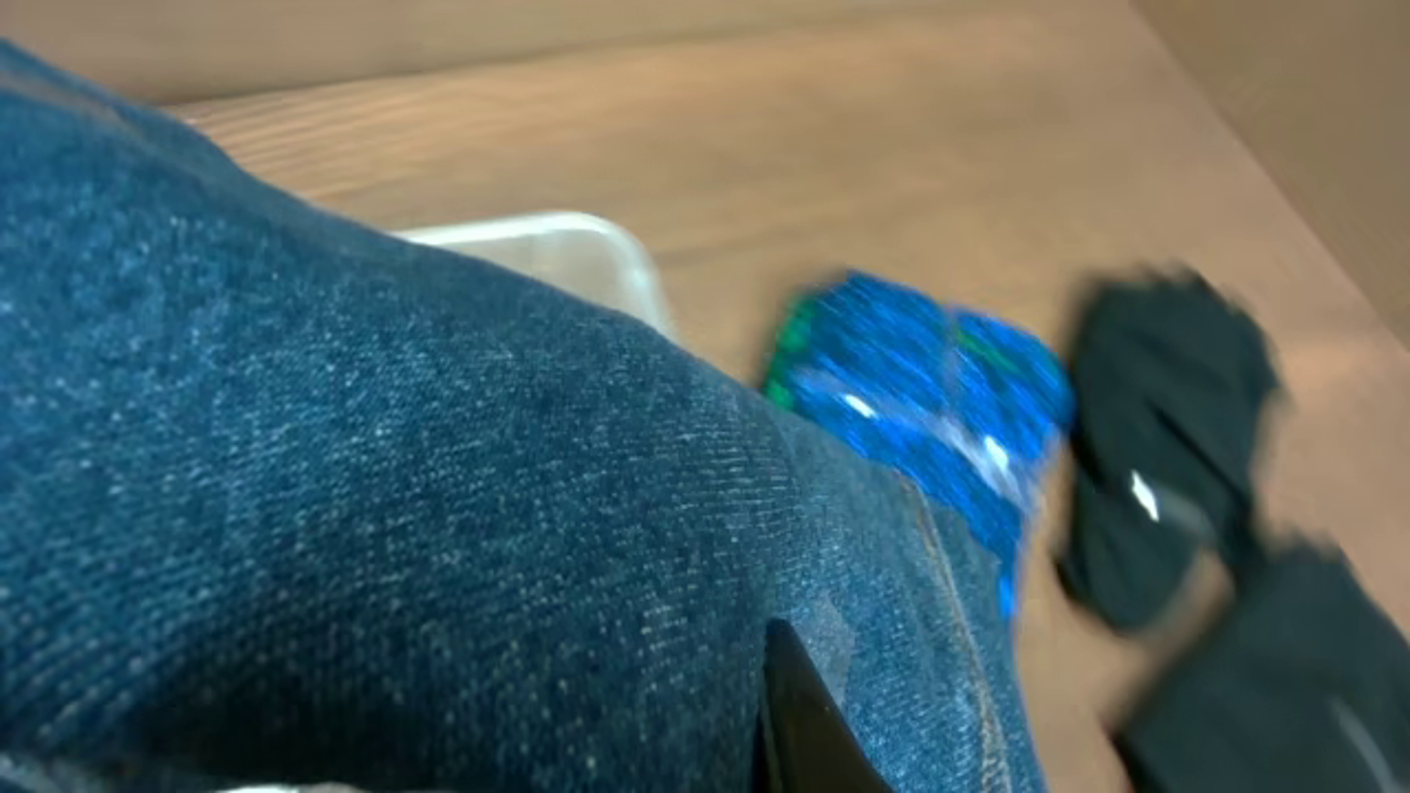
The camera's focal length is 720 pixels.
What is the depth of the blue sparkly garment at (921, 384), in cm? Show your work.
Physical size ≈ 16.0 cm
Edges: (820, 292), (1039, 492)
Apparent size = √((1039 - 820)² + (492 - 292)²) = 297 px
Distance = focal length · physical size / apparent size = 720 · 16.0 / 297 = 38.8 cm
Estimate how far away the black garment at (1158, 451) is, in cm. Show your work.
Physical size ≈ 11.5 cm
Edges: (1075, 446), (1253, 458)
Apparent size = √((1253 - 1075)² + (458 - 446)²) = 178 px
Distance = focal length · physical size / apparent size = 720 · 11.5 / 178 = 46.5 cm
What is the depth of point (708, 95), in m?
0.489
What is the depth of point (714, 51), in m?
0.508
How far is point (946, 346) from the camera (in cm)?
38.7
